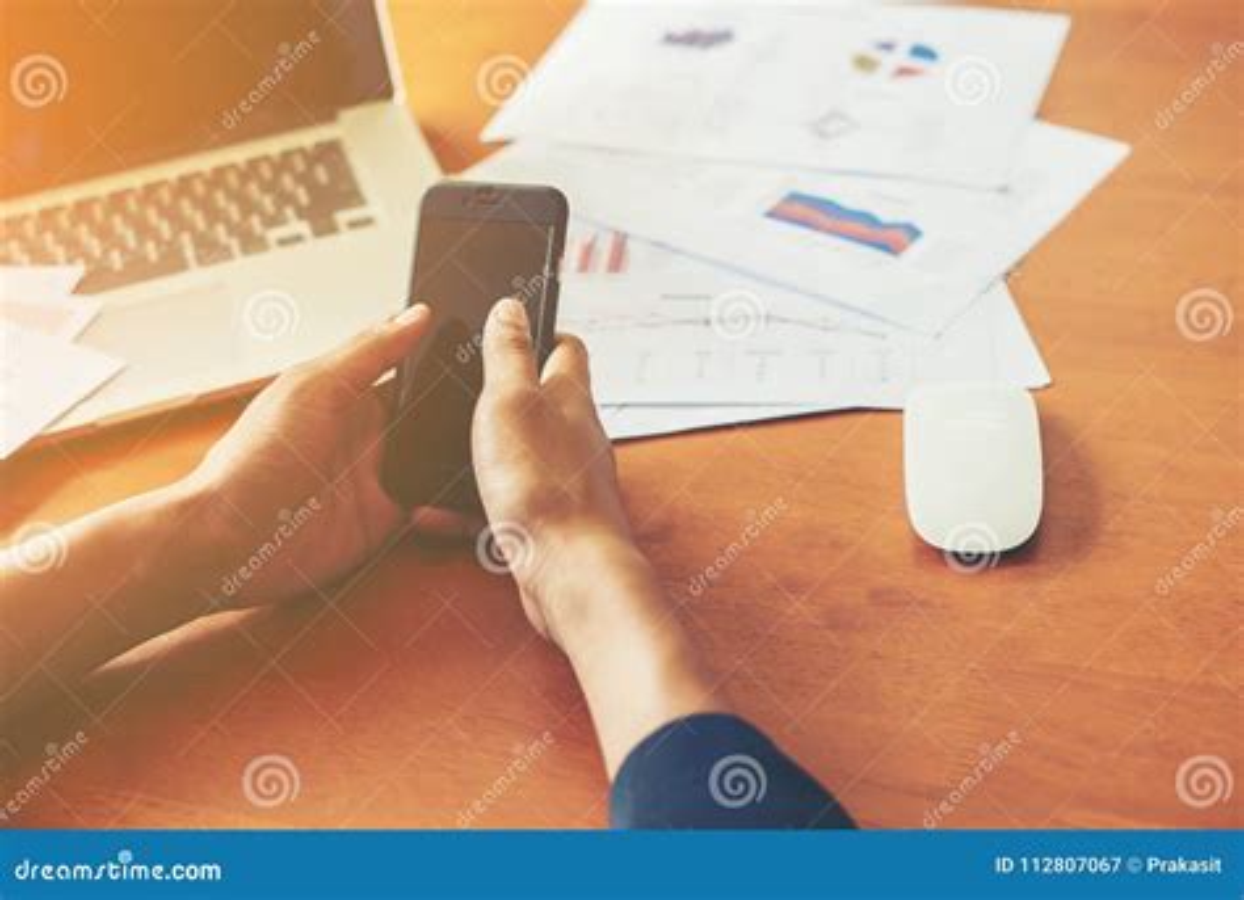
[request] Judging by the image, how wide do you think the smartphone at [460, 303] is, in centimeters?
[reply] Something like 6.3 cm.
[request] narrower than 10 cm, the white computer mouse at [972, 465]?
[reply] Yes
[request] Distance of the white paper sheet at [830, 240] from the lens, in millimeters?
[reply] That's 1041 mm.
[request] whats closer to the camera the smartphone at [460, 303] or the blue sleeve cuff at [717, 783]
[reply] It looks like the blue sleeve cuff is nearer.
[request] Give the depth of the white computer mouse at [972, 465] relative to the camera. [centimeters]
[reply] Somewhere near 88.9 cm.
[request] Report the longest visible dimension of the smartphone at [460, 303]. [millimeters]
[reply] That's around 143 mm.
